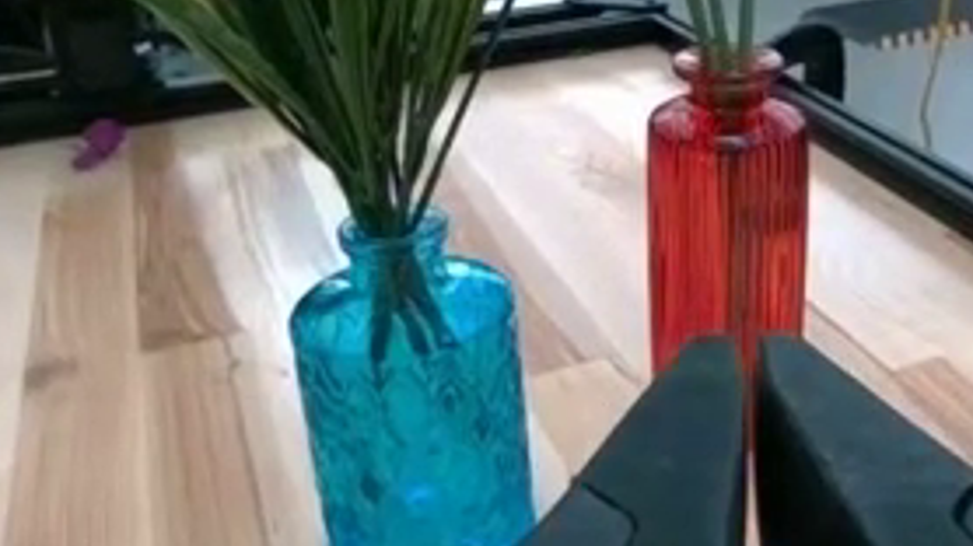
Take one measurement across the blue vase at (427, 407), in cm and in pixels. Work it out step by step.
Physical span ≈ 6.2 cm
Edge pixels: (305, 424), (523, 394)
Apparent span = √((523 − 305)² + (424 − 394)²) = 220 px
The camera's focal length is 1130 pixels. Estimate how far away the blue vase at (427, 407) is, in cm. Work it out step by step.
Depth = focal length × physical span ÷ apparent span = 1130 × 6.2 ÷ 220 = 31.8 cm
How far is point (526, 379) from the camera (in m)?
0.42
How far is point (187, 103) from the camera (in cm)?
69.2
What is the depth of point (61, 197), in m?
0.58
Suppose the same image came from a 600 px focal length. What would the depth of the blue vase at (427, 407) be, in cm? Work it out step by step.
Depth = focal length × physical span ÷ apparent span = 600 × 6.2 ÷ 220 = 16.9 cm
